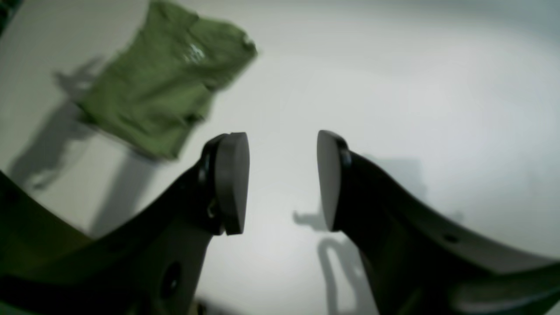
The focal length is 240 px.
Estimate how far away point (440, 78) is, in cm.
32.8
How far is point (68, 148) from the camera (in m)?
0.361
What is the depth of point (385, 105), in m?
0.328
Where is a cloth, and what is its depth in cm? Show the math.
Location: (189, 51)
Endpoints: (124, 139), (209, 19)
Size in pixels = sqrt((209 - 124)^2 + (139 - 19)^2) = 147 px
Real size ≈ 21.5 cm
Depth = focal length * real size / size in pixels = 240 * 21.5 / 147 = 35.1 cm
